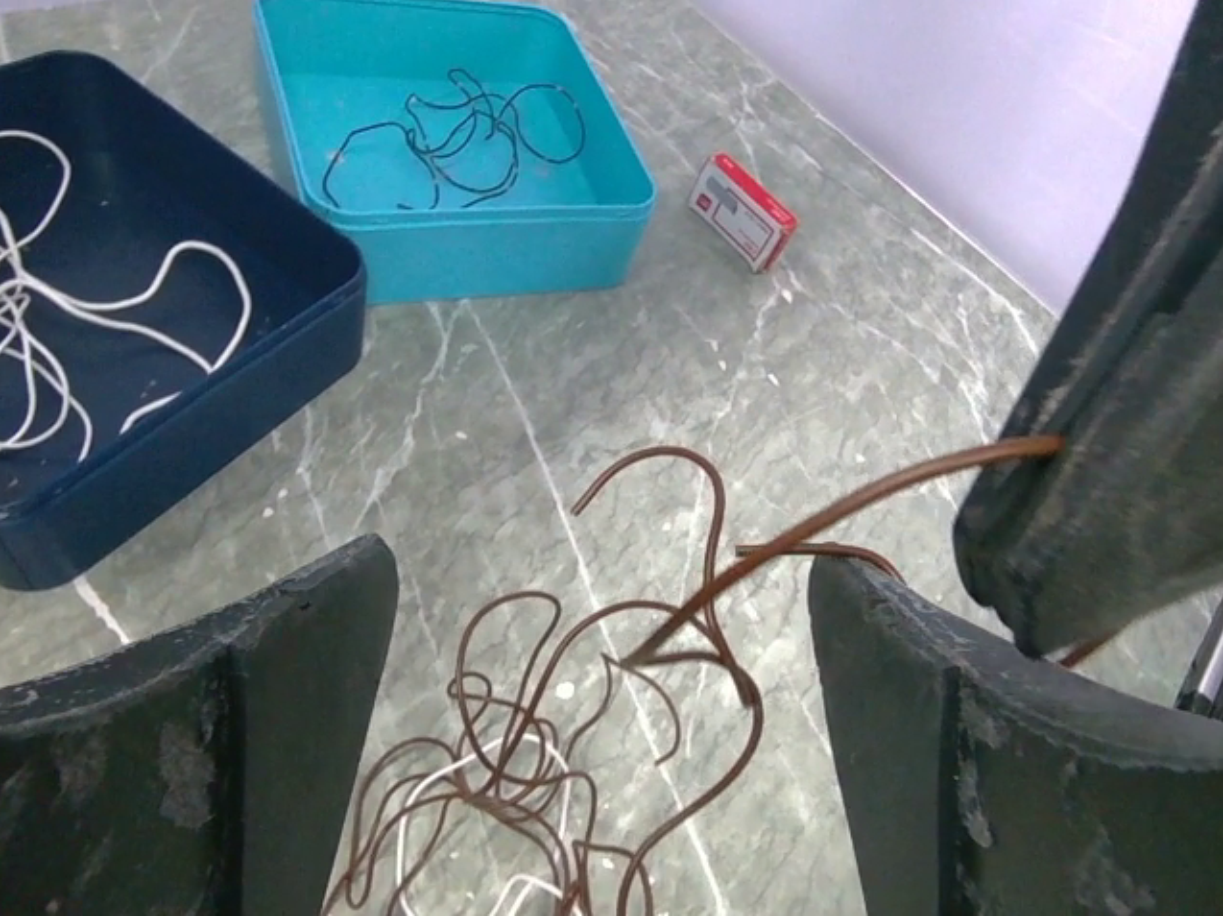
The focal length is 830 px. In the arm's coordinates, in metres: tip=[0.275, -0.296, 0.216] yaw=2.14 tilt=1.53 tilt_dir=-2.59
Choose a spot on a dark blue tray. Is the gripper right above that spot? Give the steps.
Dark blue tray: pixel (33, 513)
Going straight down, the gripper lands at: (452, 822)
Gap right in the picture ≈ -0.154 m
Gap up in the picture ≈ 0.070 m
Picture right, in the arm's axes = (cos(yaw), sin(yaw)) = (cos(2.14), sin(2.14)) = (-0.539, 0.842)
Picture up, in the arm's axes = (-sin(yaw), cos(yaw)) = (-0.842, -0.539)
Move = gap right × picture right + gap up × picture up = -0.154 × (-0.539, 0.842) + 0.070 × (-0.842, -0.539) = (0.024, -0.167) m
Target = tip + move = (0.275, -0.296) + (0.024, -0.167) = (0.299, -0.463) m
Length of the move = √(0.024² + (-0.167)²) = 0.169 m
Lined up (within 0.02 m)? 0.169 ≥ 0.02, so no
